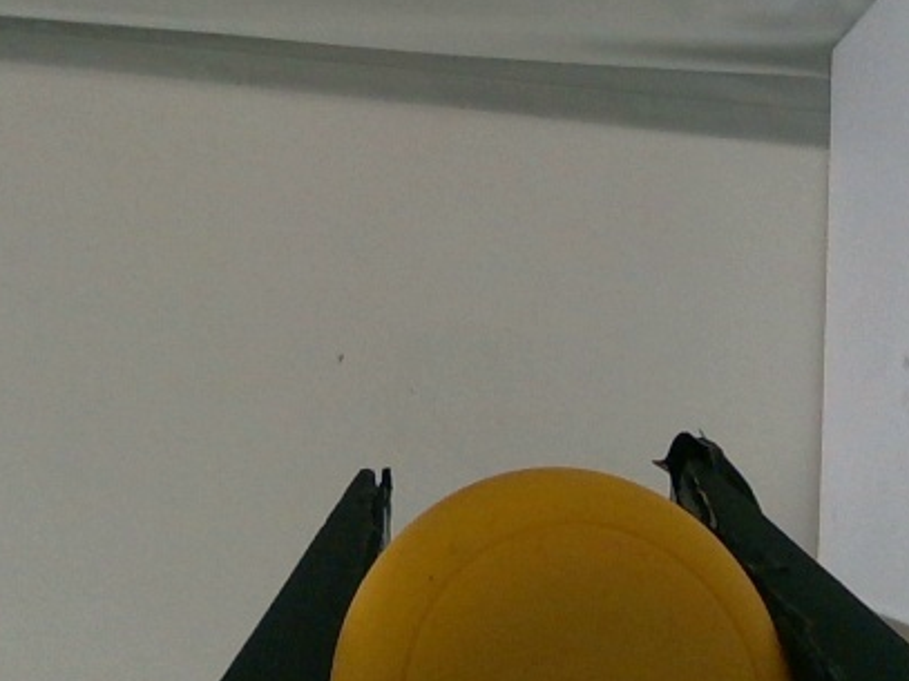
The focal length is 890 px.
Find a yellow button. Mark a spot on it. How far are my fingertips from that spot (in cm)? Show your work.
Where the fingertips would meet: at (493, 483), depth ≈ 10.0 cm
Yellow button: at (559, 646), depth ≈ 6.8 cm
Forward = object depth - fingertip depth = 6.8 - 10.0 = -3.2 cm
Right of the fingertips ≈ 0.3 cm
Down from the fingertips ≈ 0.5 cm
Straight-line distance = sqrt(forward^2 + right^2 + down^2) = sqrt((-3.2)^2 + 0.3^2 + 0.5^2) = 3.3 cm
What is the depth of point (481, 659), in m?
0.067
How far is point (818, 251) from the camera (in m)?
0.800
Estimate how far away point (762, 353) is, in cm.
78.9
